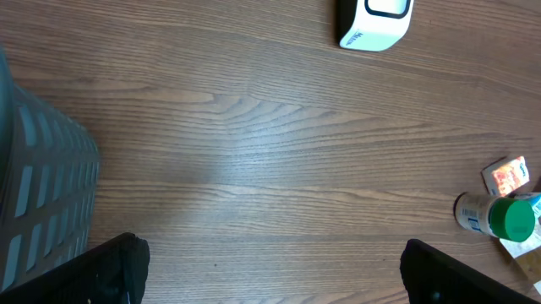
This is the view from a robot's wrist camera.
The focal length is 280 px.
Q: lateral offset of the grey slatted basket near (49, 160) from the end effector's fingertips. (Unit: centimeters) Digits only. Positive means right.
-14.0

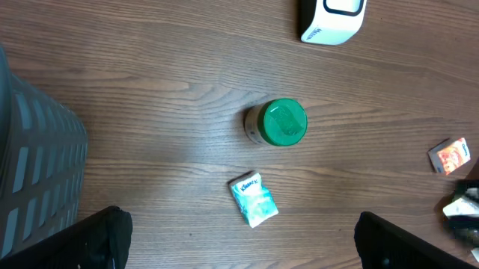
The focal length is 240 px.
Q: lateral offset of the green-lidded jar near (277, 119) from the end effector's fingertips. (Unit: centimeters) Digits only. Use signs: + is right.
4.9

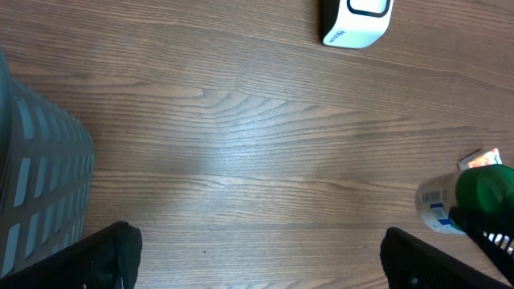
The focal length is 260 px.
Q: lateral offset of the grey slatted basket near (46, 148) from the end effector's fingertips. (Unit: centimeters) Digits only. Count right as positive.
-14.2

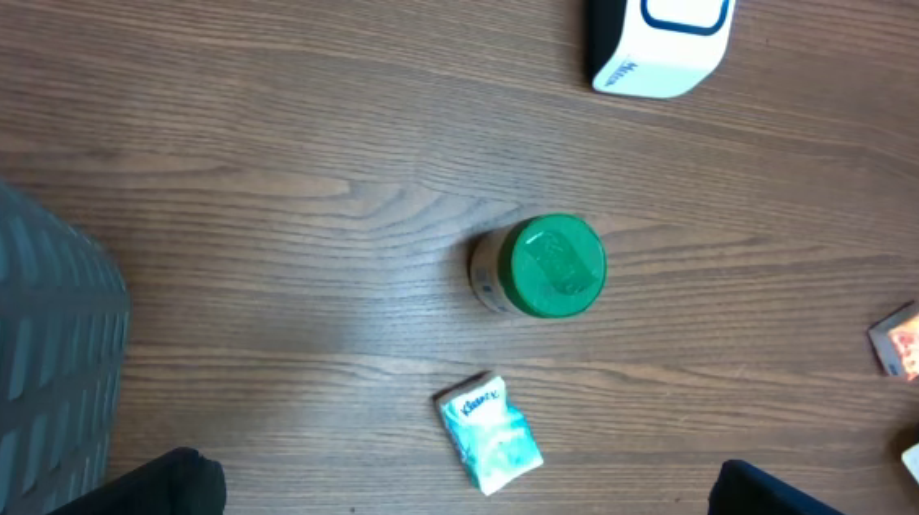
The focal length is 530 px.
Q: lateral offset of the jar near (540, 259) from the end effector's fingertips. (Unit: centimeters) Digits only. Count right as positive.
4.9

